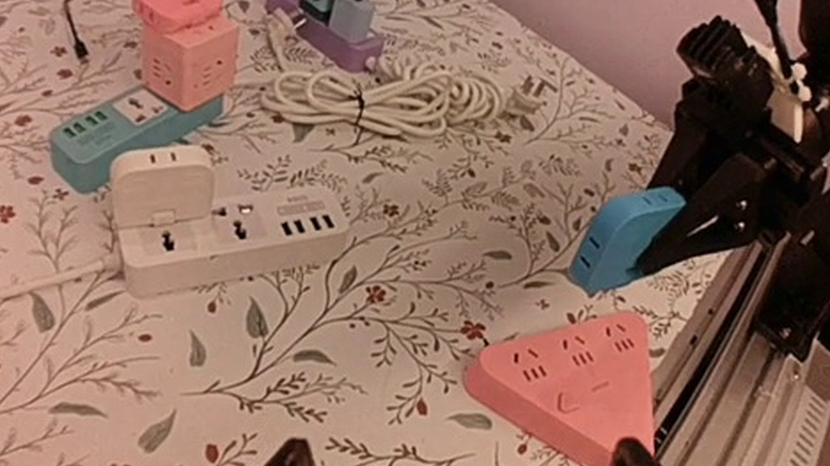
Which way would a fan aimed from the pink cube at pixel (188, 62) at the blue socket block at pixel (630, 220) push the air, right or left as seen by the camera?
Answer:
right
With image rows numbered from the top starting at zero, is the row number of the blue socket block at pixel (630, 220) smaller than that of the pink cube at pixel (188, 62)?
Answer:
no
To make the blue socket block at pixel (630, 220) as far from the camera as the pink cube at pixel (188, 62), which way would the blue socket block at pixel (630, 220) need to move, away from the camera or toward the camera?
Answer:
away from the camera
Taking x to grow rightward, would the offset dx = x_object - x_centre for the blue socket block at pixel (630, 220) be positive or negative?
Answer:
positive
